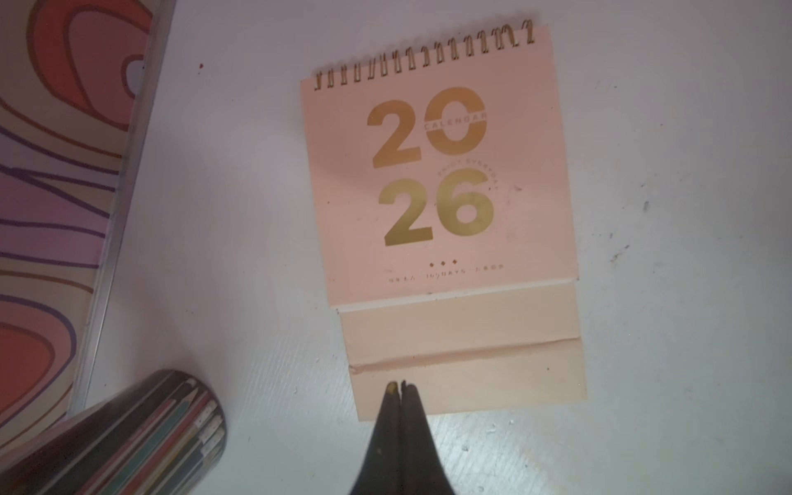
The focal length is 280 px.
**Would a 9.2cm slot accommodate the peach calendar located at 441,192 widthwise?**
Nope

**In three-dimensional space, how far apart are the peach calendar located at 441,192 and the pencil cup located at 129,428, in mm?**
approx 227mm

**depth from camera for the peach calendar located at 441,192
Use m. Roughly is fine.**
0.16m from the camera.

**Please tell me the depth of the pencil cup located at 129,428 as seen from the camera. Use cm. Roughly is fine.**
Looks like 16cm.

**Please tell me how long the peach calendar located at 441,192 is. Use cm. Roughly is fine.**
I make the peach calendar located at 441,192 about 22cm.

